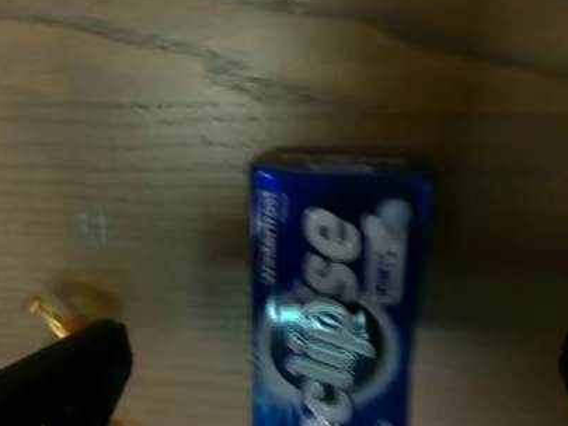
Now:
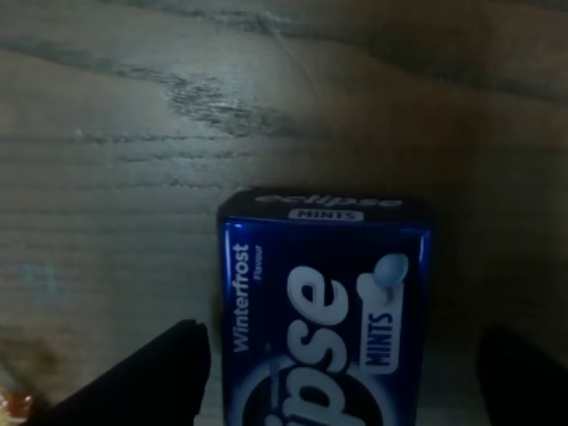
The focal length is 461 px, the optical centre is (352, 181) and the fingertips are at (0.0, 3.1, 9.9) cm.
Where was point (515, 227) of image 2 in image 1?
[506, 183]
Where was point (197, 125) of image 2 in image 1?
[229, 93]
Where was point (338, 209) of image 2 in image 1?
[352, 163]
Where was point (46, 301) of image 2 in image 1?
[99, 247]
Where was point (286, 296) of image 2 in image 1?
[307, 235]
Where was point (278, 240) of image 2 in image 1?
[301, 187]
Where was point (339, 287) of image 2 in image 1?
[351, 228]
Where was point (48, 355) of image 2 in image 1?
[100, 292]
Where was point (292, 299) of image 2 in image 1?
[311, 238]
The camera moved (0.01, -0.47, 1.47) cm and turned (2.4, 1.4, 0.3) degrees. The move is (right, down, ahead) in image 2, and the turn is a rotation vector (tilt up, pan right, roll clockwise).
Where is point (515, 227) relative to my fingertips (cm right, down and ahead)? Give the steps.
In image 1: (506, 183)
Lens distortion: small
Without the rotation = (506, 183) rotated by (-2.4, -1.4, -0.3) degrees = (494, 201)
Parallax in y = 201 - 227 = -26 px
Pixels from centre = 201 - 181 = 20 px
Depth = (focal length × move down - pixels from centre × move ahead) / parallax = (461 × (-0.47) - 20 × 1.47) / (-26) = (-216.67 - 29.4) / (-26) = -246.07 / (-26) = 9.5 cm
Right of the camera = (x - centre x) × depth / focal length = (515 - 352) × 9.5 / 461 = 3.4 cm
Down from the camera = (y - centre y) × depth / focal length = (227 - 181) × 9.5 / 461 = 0.9 cm
From the fingertips = (right, down, depth) - fingertips = (3.4, 0.9, 9.5) - (0.0, 3.1, 9.9) = (3.4, -2.2, -0.4) cm
Would the fingertips close on that exact spot? no
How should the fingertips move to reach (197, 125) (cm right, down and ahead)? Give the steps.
In image 1: (229, 93)
Lens distortion: small, but there's too little parallax to triangulate reliably
Estimated depth ≈ 10.0 cm
Right of the camera = (x - centre x) × depth / focal length = (197 - 352) × 10.0 / 461 = -3.4 cm
Down from the camera = (y - centre y) × depth / focal length = (125 - 181) × 10.0 / 461 = -1.2 cm
From the fingertips = (right, down, depth) - fingertips = (-3.4, -1.2, 10.0) - (0.0, 3.1, 9.9) = (-3.4, -4.3, 0.1) cm
Would the fingertips close on that exact spot? no
